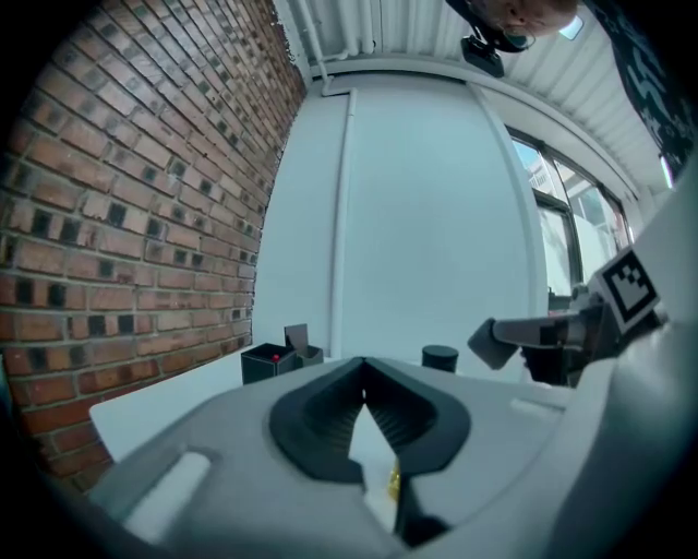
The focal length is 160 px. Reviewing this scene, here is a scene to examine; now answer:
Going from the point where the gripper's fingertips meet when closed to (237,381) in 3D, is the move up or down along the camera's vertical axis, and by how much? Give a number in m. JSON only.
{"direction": "down", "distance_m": 0.212}

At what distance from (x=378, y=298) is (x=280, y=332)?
1.402ft

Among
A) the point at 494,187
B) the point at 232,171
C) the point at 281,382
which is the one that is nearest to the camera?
the point at 281,382

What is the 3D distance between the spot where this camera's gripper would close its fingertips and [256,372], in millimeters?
269

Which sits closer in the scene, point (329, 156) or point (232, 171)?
point (232, 171)

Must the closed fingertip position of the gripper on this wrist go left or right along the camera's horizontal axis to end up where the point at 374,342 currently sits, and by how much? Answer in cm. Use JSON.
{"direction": "right", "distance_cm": 6.5}

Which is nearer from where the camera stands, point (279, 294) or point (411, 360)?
point (411, 360)

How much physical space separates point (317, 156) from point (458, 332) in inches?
39.86

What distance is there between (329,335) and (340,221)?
0.451m

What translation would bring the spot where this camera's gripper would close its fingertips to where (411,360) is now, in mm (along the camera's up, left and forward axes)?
(-267, -205, 452)

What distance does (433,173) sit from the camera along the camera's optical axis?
0.624m

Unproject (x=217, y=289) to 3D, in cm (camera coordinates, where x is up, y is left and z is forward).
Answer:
(-4.8, 48.0, 47.3)

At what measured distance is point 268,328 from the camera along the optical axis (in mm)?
640

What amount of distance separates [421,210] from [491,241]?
0.327m

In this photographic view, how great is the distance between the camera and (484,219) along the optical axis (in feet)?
1.881

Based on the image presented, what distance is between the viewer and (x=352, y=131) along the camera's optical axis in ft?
2.263

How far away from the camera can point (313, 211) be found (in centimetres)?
67.0

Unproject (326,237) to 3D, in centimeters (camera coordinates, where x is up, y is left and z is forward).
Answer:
(15.7, 11.5, 64.7)

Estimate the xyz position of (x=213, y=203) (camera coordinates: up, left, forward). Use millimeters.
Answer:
(239, 467, 414)

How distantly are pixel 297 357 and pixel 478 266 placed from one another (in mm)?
693

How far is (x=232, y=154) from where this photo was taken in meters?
0.437

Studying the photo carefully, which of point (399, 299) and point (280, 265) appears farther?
point (280, 265)

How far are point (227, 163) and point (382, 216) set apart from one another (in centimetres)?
62.3

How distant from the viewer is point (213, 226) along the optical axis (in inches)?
17.05

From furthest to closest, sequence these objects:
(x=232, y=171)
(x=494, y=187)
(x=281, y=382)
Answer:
1. (x=494, y=187)
2. (x=232, y=171)
3. (x=281, y=382)

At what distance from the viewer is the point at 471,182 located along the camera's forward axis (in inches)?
23.44

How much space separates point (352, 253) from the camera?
2.082 ft
